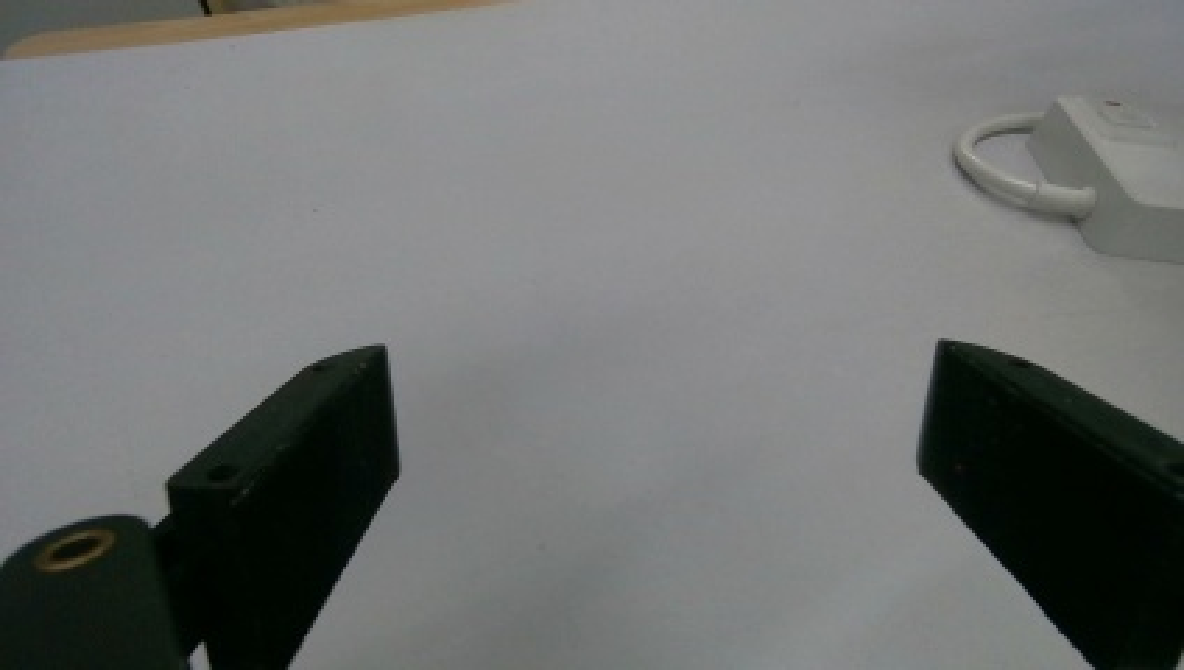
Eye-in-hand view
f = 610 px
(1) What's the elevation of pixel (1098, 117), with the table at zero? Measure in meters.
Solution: Its height is 0.025 m.
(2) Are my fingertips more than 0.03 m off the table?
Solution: yes
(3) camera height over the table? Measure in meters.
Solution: It's 0.149 m up.
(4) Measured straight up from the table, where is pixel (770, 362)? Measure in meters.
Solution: Its height is 0.000 m.
